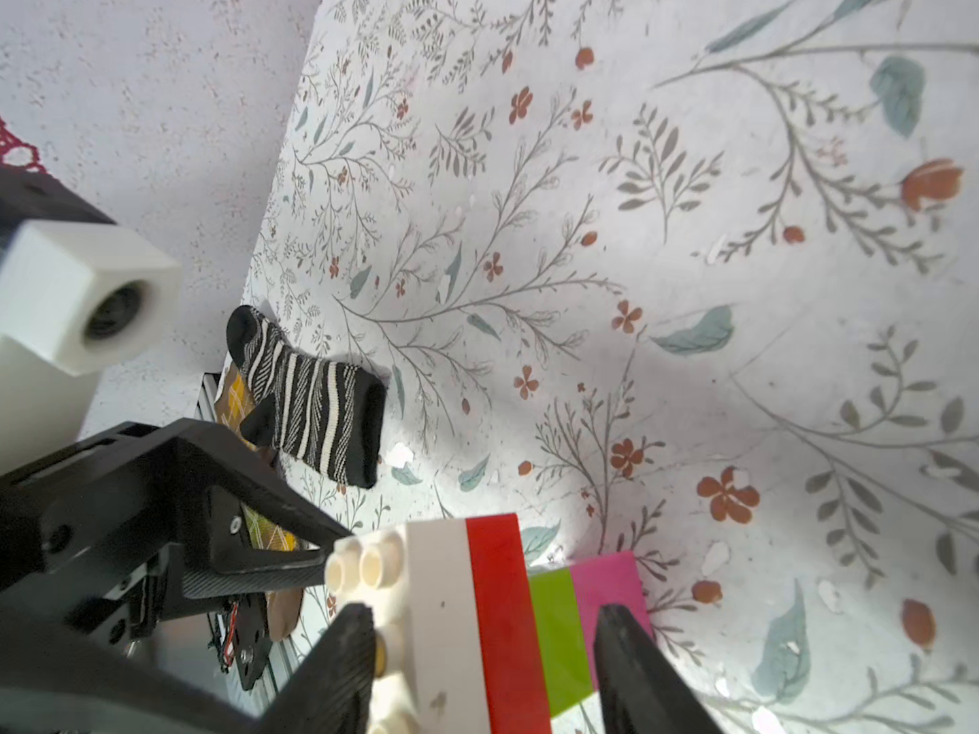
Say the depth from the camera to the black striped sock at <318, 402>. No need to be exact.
0.35 meters

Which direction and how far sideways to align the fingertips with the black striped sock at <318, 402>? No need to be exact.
Left by 0.13 meters

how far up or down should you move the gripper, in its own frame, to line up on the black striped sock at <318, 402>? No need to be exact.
Down by 0.09 meters

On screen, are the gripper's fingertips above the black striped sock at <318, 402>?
No

